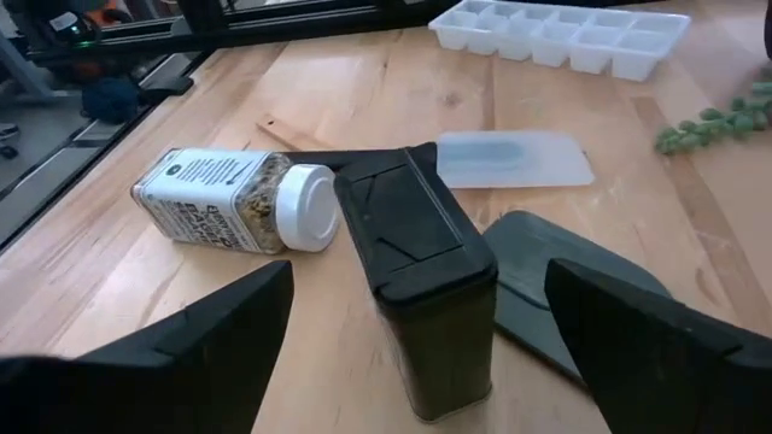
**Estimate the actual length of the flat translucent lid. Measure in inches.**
Around 3.4 inches.

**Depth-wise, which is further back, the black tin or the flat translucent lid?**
The flat translucent lid.

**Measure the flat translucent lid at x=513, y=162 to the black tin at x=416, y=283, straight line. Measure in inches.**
Around 6.1 inches.

